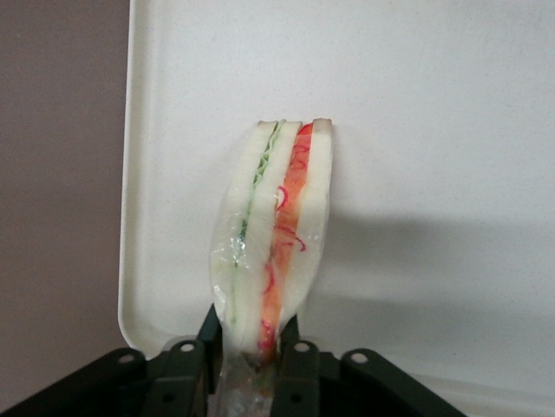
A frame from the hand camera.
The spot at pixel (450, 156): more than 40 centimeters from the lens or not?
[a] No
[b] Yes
a
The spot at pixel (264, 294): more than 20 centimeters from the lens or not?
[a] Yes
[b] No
b
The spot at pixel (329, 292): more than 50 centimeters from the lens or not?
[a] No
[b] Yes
a
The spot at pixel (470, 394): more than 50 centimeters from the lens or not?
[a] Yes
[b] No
b
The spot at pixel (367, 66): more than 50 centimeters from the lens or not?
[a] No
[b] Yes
a
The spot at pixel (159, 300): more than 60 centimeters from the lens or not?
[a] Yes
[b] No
b
